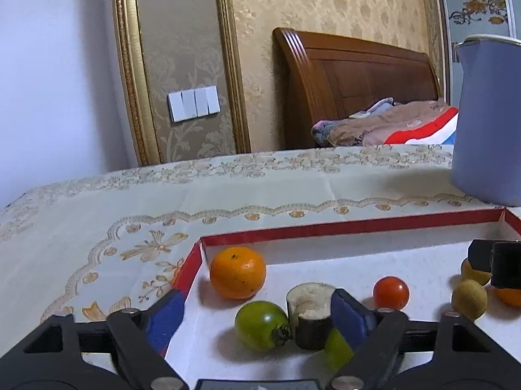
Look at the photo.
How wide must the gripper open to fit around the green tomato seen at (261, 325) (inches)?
1.3 in
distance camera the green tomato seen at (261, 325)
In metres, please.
0.182 m
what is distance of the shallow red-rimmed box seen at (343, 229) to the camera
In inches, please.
10.4 in
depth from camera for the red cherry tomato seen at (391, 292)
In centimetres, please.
19.9 cm
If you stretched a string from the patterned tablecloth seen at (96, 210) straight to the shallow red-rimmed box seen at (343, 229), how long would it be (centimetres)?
38.0 cm
